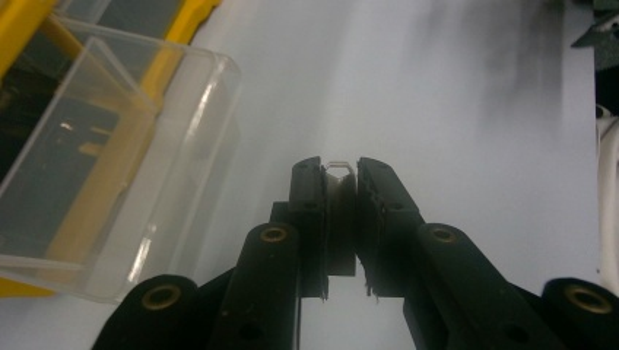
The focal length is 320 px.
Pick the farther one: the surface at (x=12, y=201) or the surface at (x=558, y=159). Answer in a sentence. Depth comparison of the surface at (x=12, y=201) and the surface at (x=558, y=159): the farther is the surface at (x=558, y=159).
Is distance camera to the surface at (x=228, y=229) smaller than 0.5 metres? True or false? True.
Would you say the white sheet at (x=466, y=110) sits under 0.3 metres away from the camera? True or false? True.
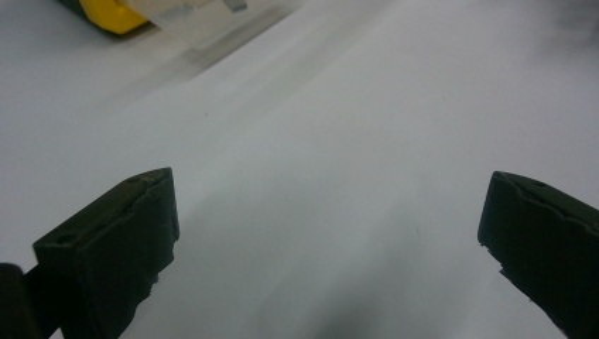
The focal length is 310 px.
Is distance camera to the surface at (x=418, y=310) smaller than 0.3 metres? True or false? True.
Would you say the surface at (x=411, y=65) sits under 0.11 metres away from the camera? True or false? False.
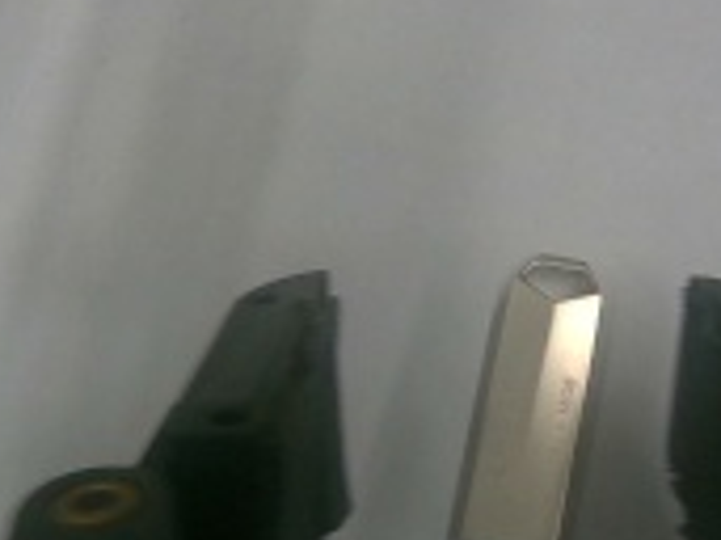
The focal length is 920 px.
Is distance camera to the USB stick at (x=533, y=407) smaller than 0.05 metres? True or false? False.
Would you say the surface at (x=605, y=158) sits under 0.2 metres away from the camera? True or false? True.
